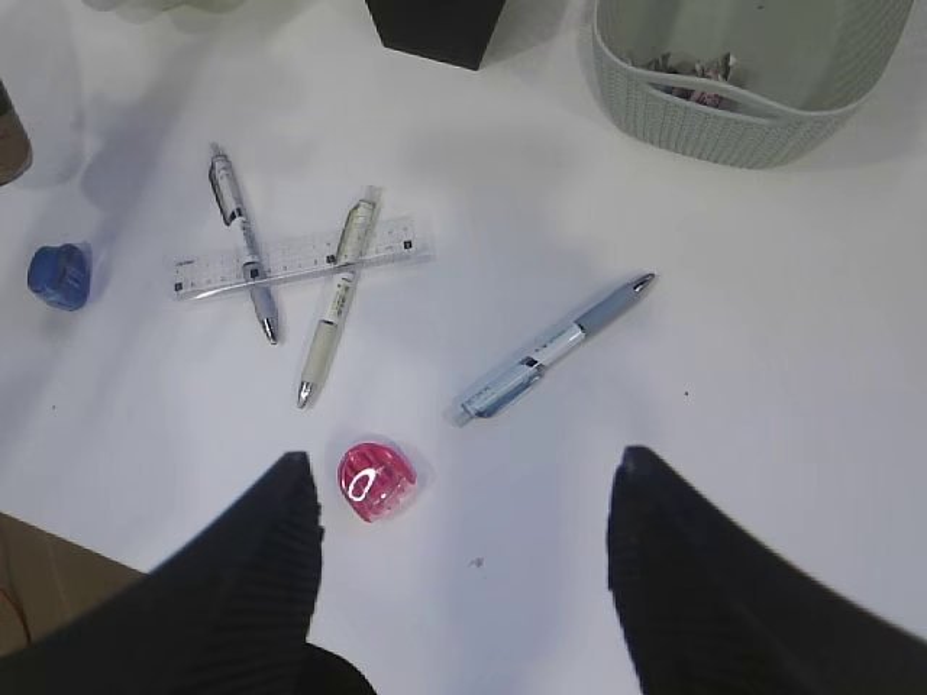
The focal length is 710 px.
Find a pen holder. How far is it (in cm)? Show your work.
Pixel: (439, 29)
Edge pixels: (380, 34), (490, 34)
Apparent span = 490 - 380 = 110 px
Physical span: about 7.4 cm
Depth = focal length * physical span / apparent span = 710 * 7.4 / 110 = 47.8 cm
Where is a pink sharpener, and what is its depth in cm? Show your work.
Pixel: (378, 478)
Edge pixels: (353, 447), (397, 510)
Apparent span = sqrt((397 - 353)^2 + (510 - 447)^2) = 77 px
Physical span: about 4.4 cm
Depth = focal length * physical span / apparent span = 710 * 4.4 / 77 = 40.6 cm
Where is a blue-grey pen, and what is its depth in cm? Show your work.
Pixel: (503, 390)
Edge pixels: (458, 424), (652, 274)
Apparent span = sqrt((652 - 458)^2 + (424 - 274)^2) = 245 px
Physical span: about 14.6 cm
Depth = focal length * physical span / apparent span = 710 * 14.6 / 245 = 42.3 cm
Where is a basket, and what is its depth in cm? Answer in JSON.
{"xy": [813, 57], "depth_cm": 44.8}
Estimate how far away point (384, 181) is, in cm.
47.0
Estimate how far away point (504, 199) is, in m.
0.456
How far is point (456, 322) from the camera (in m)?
0.438
